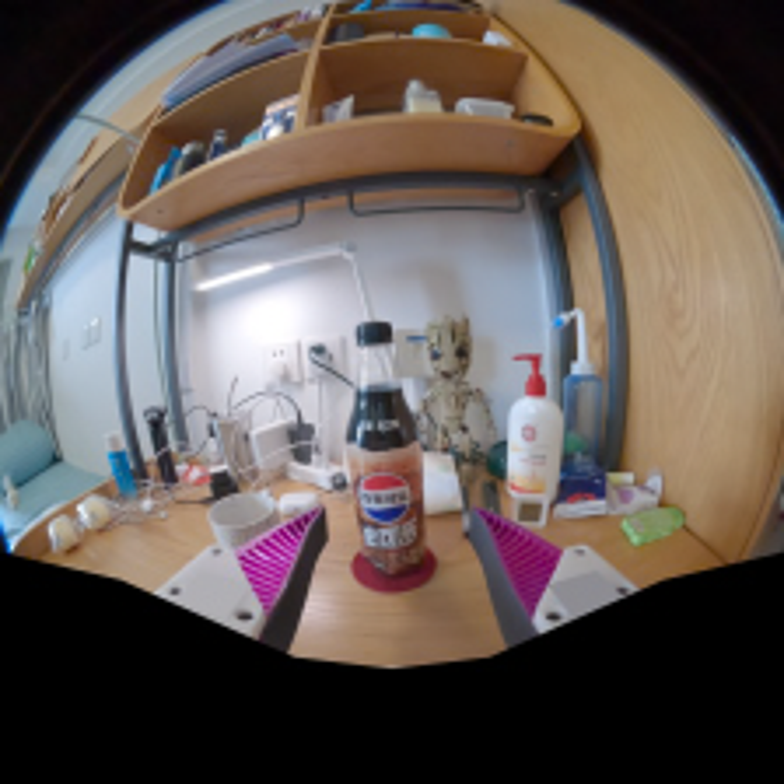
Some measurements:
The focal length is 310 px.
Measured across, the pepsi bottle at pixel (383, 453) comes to six centimetres.
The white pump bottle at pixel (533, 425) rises sixteen centimetres from the table.
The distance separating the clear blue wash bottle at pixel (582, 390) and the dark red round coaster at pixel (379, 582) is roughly forty-three centimetres.
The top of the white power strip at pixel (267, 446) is ten centimetres above the table.
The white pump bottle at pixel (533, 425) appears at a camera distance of thirty-five centimetres.
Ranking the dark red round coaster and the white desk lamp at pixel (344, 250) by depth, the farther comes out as the white desk lamp.
